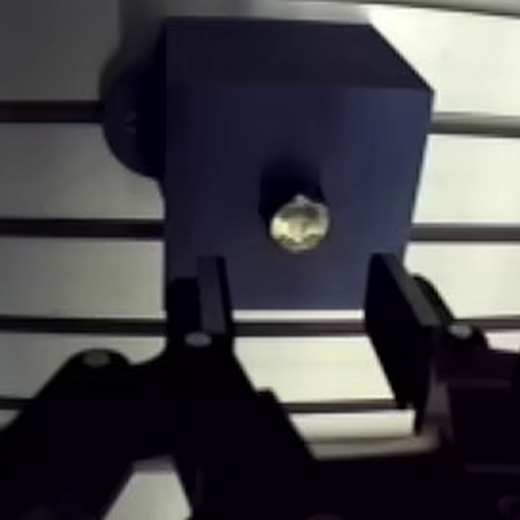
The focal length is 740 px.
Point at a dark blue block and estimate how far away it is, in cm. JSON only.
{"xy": [291, 161], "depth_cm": 19.9}
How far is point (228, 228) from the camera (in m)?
0.209
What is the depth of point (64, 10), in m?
0.250
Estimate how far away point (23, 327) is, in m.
0.323
